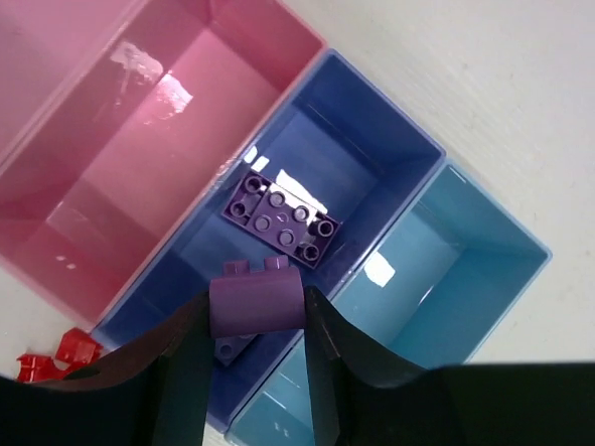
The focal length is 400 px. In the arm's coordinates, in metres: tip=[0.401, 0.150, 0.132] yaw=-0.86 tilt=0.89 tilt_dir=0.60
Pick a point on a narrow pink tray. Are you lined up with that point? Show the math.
Narrow pink tray: at (128, 143)
Where the gripper would land, going straight down: (260, 295)
Gap right in the picture ≈ -0.070 m
Gap up in the picture ≈ 0.081 m
Picture right, in the arm's axes = (cos(yaw), sin(yaw)) = (cos(-0.86), sin(-0.86)) = (0.652, -0.758)
Picture up, in the arm's axes = (-sin(yaw), cos(yaw)) = (0.758, 0.652)
Move = gap right × picture right + gap up × picture up = -0.070 × (0.652, -0.758) + 0.081 × (0.758, 0.652) = (0.016, 0.106) m
Target = tip + move = (0.401, 0.150) + (0.016, 0.106) = (0.417, 0.256) m
Distance to move = √(0.016² + 0.106²) = 0.107 m
Lined up (within 0.02 m)? 0.107 ≥ 0.02, so no
